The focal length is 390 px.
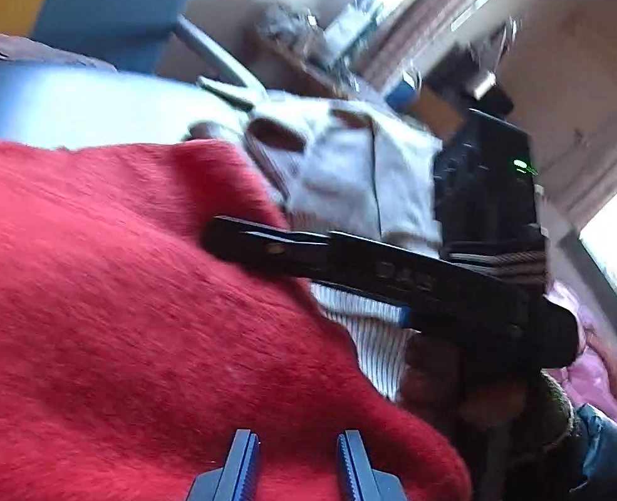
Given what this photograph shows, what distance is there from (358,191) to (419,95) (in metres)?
1.888

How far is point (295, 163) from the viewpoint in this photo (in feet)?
1.172

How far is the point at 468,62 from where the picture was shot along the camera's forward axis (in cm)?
195.6

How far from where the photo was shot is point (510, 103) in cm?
245.9

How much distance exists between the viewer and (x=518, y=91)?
2475 millimetres

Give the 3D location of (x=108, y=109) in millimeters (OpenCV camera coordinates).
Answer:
(-190, -148, 321)

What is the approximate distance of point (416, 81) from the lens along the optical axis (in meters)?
1.783

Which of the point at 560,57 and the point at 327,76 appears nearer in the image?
the point at 327,76

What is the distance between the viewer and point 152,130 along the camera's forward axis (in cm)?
33.6

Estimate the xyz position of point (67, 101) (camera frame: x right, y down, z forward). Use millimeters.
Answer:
(-222, -155, 292)

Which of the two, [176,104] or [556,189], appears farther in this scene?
[556,189]

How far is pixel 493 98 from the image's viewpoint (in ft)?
7.913

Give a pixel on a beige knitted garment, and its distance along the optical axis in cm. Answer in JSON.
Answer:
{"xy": [343, 176], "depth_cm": 34.0}

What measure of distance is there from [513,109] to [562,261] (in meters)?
1.230

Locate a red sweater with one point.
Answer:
[67, 303]

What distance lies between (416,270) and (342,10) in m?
1.651

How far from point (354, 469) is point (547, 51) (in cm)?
333.7

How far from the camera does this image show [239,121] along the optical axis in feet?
1.417

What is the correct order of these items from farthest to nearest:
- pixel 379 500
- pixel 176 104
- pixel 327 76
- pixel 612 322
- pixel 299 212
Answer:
1. pixel 612 322
2. pixel 327 76
3. pixel 176 104
4. pixel 299 212
5. pixel 379 500
